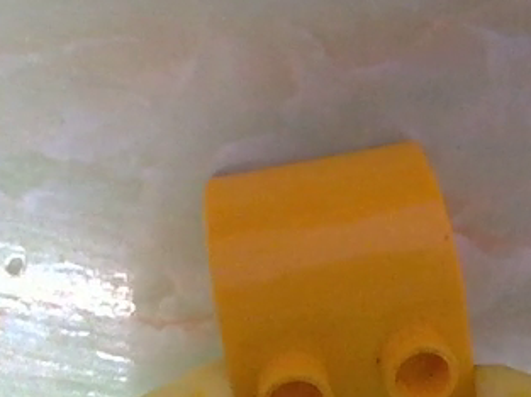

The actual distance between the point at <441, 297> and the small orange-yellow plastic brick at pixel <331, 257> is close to 1.5 cm.
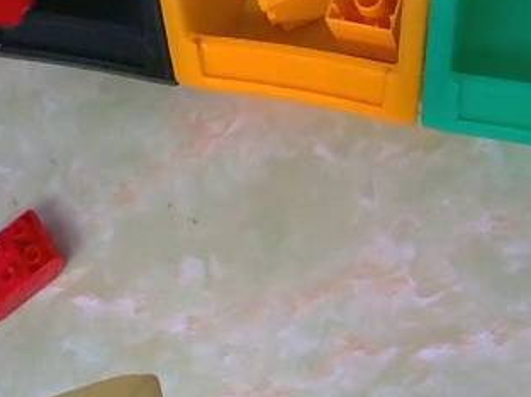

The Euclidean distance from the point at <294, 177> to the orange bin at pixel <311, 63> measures 6.4 cm.
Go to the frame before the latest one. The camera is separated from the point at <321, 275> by 8.2 cm.
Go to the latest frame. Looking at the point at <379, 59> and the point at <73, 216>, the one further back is the point at <73, 216>.
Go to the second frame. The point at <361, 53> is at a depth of 31.2 cm.
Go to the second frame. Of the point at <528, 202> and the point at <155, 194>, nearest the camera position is the point at <528, 202>.
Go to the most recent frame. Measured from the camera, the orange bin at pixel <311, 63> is 29.3 cm away.
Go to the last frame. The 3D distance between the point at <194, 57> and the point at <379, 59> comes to 8.7 cm.
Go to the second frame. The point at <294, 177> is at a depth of 33.3 cm.
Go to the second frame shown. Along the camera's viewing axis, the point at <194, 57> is 31.1 cm out.
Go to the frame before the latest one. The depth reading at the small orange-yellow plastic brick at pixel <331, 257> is 8.2 cm.
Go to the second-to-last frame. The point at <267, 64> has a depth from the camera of 9.4 cm.
